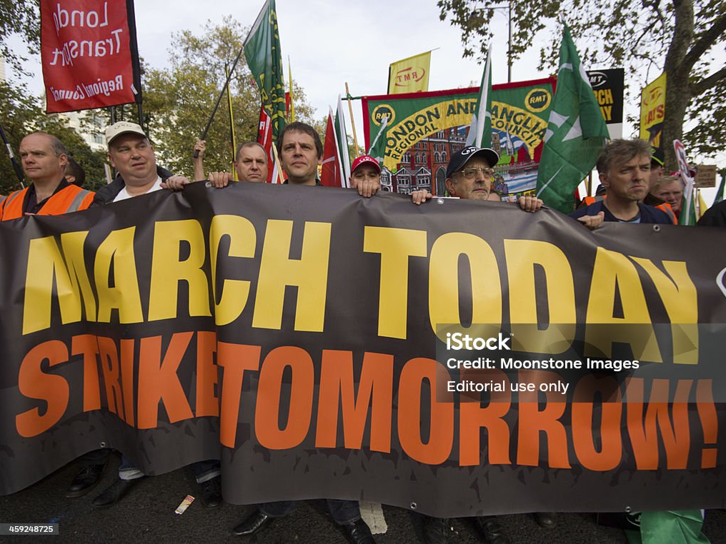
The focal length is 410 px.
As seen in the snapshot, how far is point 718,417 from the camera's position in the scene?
6.13 ft

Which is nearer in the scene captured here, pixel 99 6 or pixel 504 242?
pixel 504 242

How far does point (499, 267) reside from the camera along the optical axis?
1900 millimetres

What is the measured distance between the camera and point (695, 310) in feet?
6.23

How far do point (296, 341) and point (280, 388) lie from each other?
0.74ft

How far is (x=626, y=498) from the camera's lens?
184 cm

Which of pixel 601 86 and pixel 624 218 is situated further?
pixel 601 86

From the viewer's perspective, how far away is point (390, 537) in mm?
2097

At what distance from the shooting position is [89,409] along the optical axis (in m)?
2.20

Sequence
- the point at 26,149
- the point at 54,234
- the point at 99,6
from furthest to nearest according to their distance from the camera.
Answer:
the point at 99,6
the point at 26,149
the point at 54,234

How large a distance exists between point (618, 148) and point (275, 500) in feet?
8.81

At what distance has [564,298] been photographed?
6.21ft

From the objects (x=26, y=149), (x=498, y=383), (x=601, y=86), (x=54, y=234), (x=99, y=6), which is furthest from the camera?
(x=601, y=86)

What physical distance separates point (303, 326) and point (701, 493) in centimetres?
197

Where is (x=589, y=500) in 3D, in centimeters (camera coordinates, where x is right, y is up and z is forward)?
(102, -103, 184)

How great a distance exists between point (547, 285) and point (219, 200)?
1.61 m

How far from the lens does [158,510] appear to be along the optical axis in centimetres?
230

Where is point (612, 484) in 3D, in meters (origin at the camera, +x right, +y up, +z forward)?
(1.13, -0.96, 1.85)

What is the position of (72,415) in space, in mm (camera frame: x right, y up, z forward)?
(-1543, -761, 2177)

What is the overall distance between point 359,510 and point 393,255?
137 cm

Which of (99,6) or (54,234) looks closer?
(54,234)

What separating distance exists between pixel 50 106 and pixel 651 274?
478cm

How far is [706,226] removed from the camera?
1.99 meters
